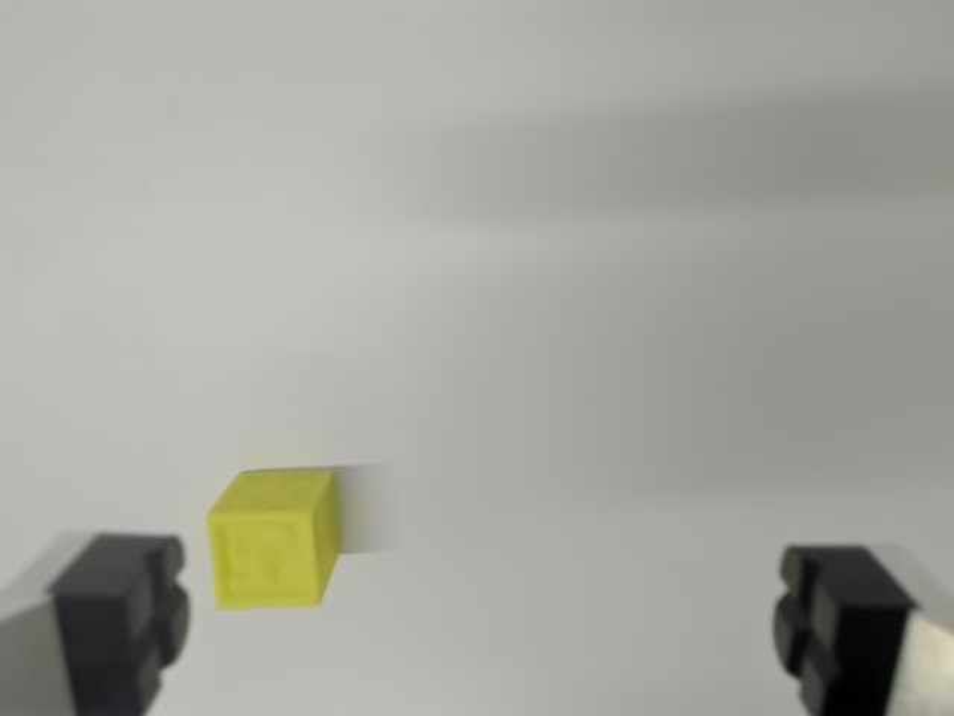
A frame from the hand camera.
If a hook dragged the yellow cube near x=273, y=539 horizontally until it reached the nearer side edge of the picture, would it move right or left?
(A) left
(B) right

(A)

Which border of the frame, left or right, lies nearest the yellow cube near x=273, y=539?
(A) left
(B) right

(A)

